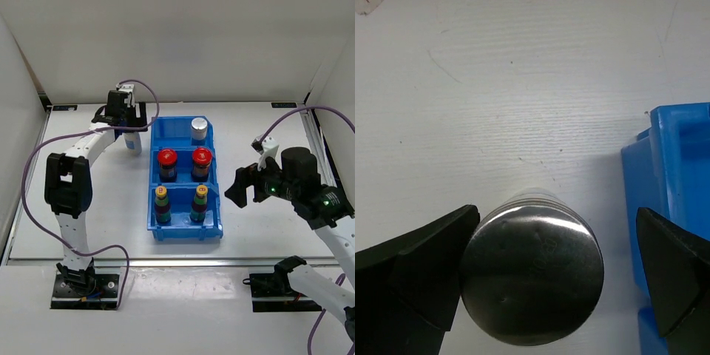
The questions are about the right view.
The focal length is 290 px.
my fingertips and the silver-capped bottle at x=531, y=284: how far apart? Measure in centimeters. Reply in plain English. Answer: 4.5 centimetres away.
